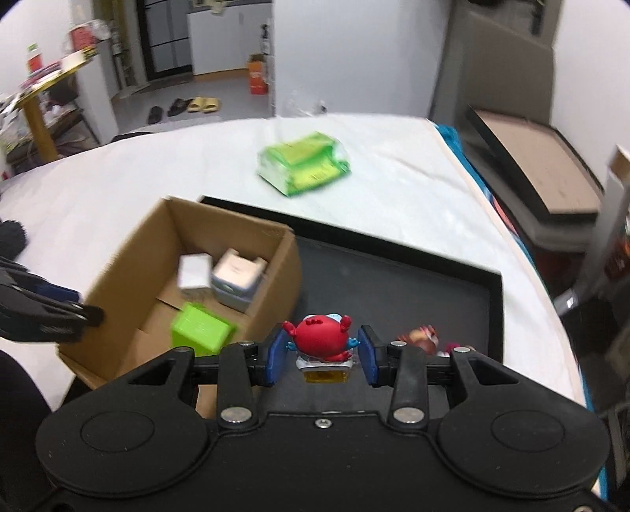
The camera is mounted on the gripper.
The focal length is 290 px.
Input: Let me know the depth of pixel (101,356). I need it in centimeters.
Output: 21.6 cm
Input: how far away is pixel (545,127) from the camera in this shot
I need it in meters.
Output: 0.648 m
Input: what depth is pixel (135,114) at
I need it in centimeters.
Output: 177.3 cm
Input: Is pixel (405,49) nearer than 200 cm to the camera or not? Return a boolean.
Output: true
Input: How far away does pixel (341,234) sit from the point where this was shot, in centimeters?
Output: 35.2 cm
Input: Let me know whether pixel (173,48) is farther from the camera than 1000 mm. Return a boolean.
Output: true
